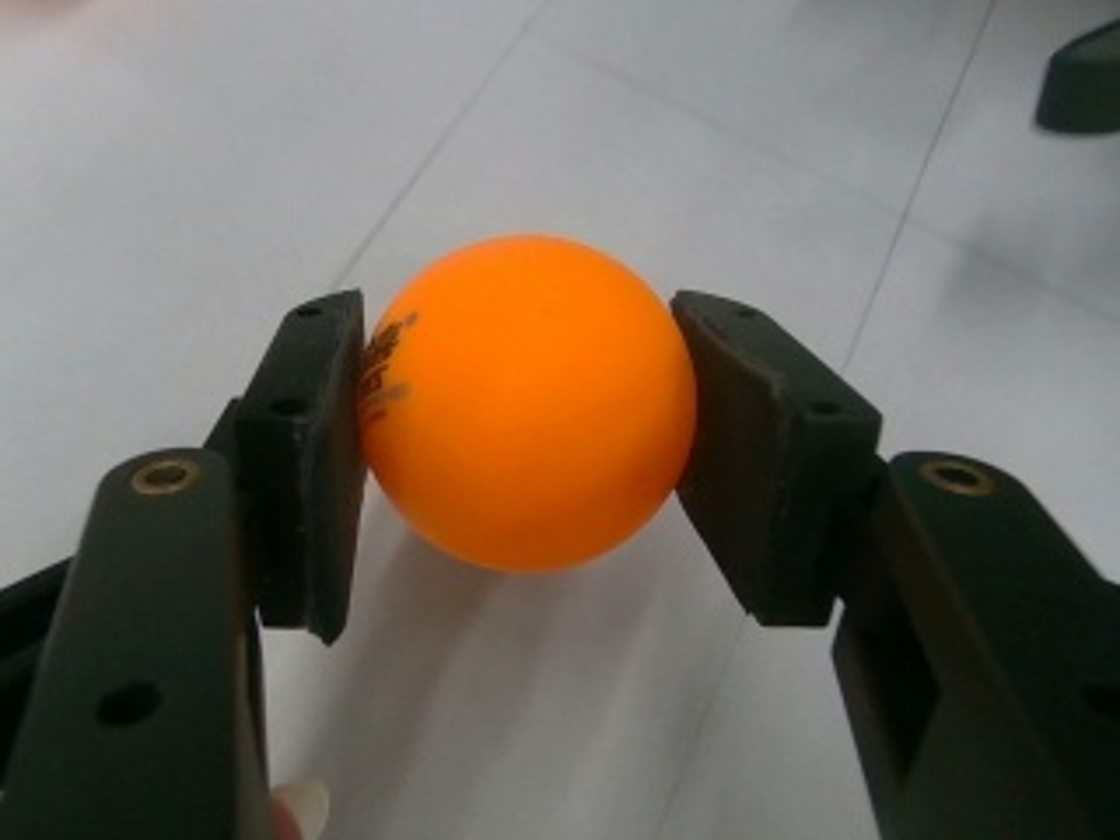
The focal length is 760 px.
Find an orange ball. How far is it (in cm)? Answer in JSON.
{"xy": [526, 379], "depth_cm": 7.1}
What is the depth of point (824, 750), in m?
0.121
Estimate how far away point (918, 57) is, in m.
0.178
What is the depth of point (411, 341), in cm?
7.6
